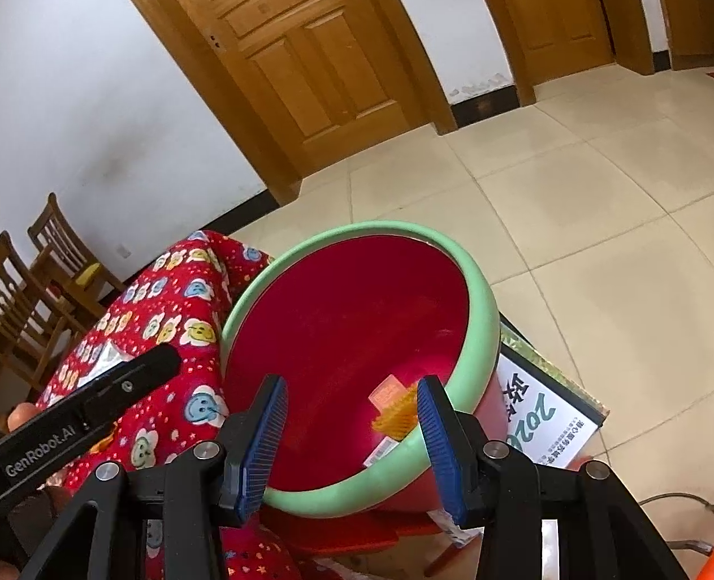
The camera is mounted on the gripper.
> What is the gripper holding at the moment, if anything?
The gripper is not holding anything; its jaws are open and empty.
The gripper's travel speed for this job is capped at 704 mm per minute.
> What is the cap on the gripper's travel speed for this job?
704 mm per minute
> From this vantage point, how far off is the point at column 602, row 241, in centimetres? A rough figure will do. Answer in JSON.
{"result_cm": 76}
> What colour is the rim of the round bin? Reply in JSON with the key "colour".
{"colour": "green"}
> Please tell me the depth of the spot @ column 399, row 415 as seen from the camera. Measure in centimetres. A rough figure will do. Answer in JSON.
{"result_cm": 38}
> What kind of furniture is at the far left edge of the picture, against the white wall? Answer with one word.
Chair
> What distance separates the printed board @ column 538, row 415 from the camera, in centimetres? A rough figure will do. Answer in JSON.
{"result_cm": 35}
